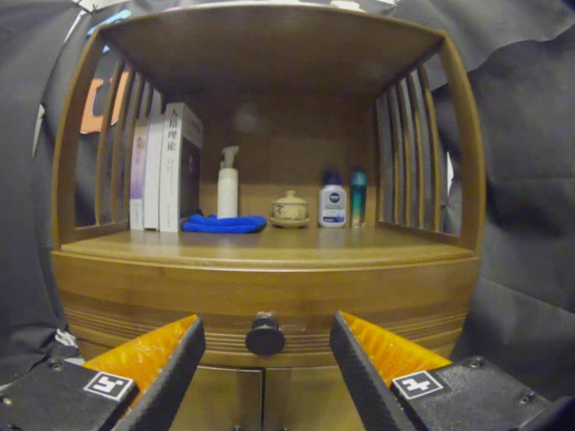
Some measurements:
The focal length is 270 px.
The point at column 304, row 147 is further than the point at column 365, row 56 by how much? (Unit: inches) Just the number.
8.3
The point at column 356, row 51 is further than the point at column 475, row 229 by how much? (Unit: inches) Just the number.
3.8
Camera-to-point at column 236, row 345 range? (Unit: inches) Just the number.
9.9
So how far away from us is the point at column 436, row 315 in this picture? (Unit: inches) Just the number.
10.5
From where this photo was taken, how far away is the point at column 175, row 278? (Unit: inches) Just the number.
9.6
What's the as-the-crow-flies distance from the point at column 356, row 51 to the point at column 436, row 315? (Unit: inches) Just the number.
19.1
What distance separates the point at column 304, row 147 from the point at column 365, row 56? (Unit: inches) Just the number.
11.0
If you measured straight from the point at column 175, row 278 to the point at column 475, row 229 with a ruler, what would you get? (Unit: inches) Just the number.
14.1
